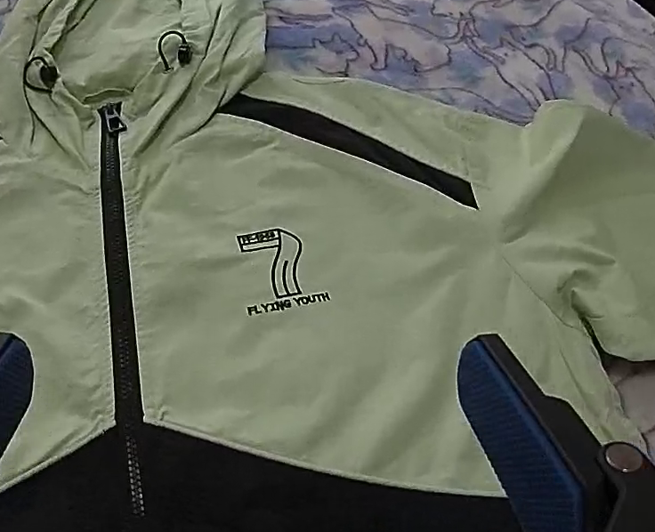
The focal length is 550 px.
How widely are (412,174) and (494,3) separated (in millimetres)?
286

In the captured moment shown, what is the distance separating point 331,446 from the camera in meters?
0.275

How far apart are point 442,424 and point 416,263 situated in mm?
105

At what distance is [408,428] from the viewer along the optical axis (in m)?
0.284

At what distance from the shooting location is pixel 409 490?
0.264 metres

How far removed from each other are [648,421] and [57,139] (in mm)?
455

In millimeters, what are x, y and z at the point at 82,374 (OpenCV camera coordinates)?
(-135, 64, 284)

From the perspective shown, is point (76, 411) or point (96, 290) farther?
point (96, 290)

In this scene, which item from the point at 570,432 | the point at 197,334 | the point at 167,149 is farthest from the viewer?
the point at 167,149

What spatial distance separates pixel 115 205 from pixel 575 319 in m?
0.312

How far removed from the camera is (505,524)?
0.825ft

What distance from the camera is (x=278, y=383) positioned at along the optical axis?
0.295 metres

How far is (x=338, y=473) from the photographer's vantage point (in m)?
0.266

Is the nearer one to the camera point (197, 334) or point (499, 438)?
point (499, 438)

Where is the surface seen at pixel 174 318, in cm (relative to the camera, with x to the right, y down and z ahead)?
(-8.9, 3.2, 31.3)

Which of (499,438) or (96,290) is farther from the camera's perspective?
(96,290)

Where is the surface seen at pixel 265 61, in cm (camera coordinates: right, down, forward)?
(-5.1, -17.5, 44.7)

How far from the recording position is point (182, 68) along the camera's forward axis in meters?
0.405

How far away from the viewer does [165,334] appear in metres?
0.308

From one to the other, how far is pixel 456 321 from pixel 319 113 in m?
0.190

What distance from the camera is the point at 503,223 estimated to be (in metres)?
0.356

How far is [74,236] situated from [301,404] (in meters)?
0.184

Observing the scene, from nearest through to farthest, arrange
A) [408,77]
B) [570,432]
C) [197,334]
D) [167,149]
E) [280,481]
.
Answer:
[570,432]
[280,481]
[197,334]
[167,149]
[408,77]
